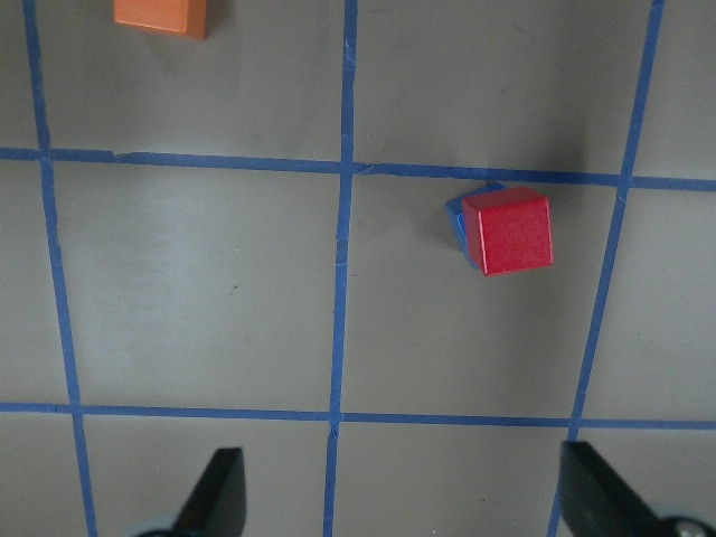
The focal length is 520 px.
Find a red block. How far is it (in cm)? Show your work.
Position in the image: (508, 226)
Endpoints: (503, 190), (515, 271)
Span in pixels = sqrt((515 - 503)**2 + (271 - 190)**2) = 82 px
Actual span ~ 5.9 cm
Distance = focal length * actual span / span in pixels = 520 * 5.9 / 82 = 37.4 cm
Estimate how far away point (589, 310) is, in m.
0.478
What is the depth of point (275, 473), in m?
0.521
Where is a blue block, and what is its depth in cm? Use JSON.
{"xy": [453, 207], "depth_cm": 42.0}
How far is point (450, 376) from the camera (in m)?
0.494
